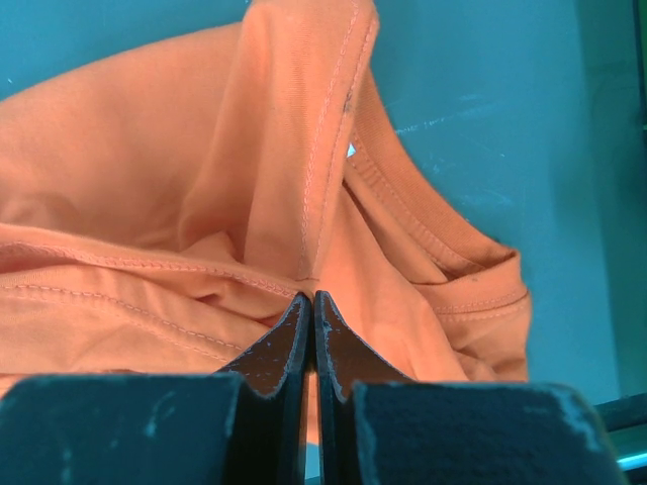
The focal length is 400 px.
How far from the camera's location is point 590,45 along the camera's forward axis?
183 millimetres

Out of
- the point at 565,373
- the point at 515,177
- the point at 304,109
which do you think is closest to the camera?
the point at 304,109

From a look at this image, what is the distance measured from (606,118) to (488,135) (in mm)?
58

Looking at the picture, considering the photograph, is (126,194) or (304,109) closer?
(304,109)

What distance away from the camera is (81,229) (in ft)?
0.640

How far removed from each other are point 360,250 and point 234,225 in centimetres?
6.3

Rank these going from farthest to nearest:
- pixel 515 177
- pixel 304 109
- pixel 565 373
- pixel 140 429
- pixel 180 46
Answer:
1. pixel 565 373
2. pixel 515 177
3. pixel 180 46
4. pixel 304 109
5. pixel 140 429

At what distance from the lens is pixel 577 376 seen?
0.222 metres

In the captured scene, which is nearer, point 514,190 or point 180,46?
point 180,46

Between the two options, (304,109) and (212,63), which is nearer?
(304,109)

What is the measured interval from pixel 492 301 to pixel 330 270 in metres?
0.086

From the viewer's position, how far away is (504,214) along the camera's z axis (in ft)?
0.658

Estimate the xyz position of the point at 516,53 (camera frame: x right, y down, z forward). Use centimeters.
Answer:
(9.0, -9.0, 18.3)

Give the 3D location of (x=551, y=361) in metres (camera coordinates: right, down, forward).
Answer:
(0.128, 0.065, 0.220)

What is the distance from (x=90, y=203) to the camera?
193 millimetres

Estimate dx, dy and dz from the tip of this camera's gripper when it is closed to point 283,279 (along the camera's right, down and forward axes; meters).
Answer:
(-0.014, -0.005, 0.026)

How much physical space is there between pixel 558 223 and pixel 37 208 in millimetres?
259

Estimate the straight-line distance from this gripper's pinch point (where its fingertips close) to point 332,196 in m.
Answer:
0.042

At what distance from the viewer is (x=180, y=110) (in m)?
0.184

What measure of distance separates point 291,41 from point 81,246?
12.6cm

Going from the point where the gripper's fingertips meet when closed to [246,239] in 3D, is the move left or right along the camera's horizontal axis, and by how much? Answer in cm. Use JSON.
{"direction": "left", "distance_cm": 3.4}

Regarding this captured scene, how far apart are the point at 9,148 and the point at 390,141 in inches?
6.98

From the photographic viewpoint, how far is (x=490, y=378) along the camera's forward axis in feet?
0.674

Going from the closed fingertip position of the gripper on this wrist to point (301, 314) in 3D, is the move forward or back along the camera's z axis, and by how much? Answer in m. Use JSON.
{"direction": "back", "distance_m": 0.034}

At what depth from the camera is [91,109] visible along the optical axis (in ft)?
0.590

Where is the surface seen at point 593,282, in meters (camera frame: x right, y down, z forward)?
(0.145, 0.020, 0.210)

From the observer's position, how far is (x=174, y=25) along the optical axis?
0.178 m
